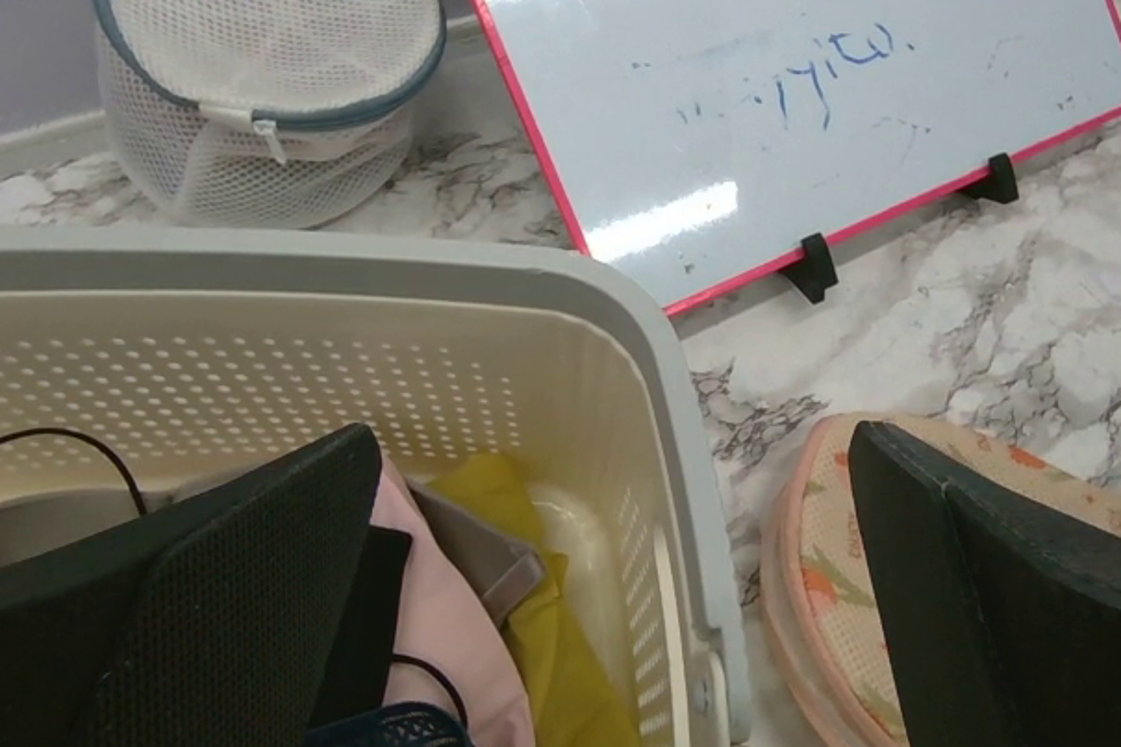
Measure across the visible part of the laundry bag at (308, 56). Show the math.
True size ≈ 16.2 cm
Edge pixels: (99, 56), (440, 56)
Apparent size = 440 - 99 = 341 px
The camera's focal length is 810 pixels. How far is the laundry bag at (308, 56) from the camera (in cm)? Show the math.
Depth = focal length × true size / apparent size = 810 × 16.2 / 341 = 38.5 cm
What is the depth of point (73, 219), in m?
0.463
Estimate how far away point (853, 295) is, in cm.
48.5
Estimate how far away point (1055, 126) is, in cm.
52.1
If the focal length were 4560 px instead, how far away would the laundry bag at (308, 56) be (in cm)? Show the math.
Depth = focal length × true size / apparent size = 4560 × 16.2 / 341 = 216.6 cm
